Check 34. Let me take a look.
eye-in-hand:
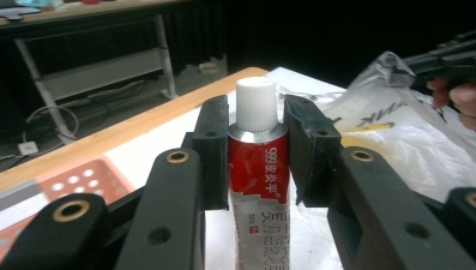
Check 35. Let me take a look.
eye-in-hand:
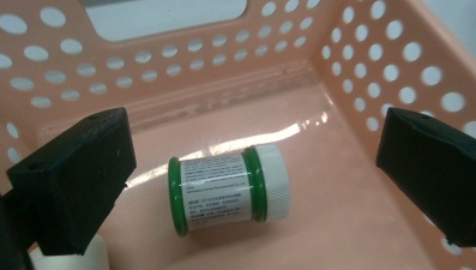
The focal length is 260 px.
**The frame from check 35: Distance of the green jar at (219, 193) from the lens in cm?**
11.8 centimeters

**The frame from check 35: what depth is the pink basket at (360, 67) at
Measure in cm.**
15.6 centimeters

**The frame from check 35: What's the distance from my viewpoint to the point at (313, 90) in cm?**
19.0 centimeters

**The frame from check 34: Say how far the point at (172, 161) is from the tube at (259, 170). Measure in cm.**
3.6 centimeters

